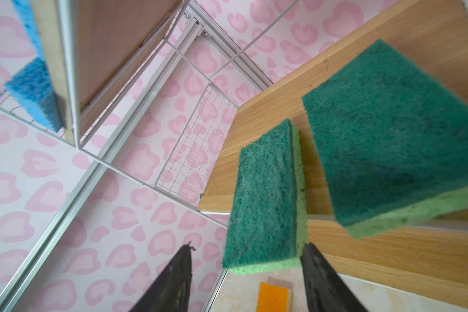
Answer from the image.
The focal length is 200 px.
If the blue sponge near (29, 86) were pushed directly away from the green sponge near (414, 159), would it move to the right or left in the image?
Left

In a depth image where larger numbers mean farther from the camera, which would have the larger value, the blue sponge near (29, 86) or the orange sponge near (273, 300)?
The orange sponge

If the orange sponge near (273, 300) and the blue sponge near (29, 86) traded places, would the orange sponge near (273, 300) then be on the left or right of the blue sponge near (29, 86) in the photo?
Left

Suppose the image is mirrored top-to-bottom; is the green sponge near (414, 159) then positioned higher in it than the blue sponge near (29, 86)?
Yes

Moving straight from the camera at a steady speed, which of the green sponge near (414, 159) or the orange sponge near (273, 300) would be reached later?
The orange sponge

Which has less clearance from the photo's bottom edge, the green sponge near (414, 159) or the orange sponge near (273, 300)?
The orange sponge

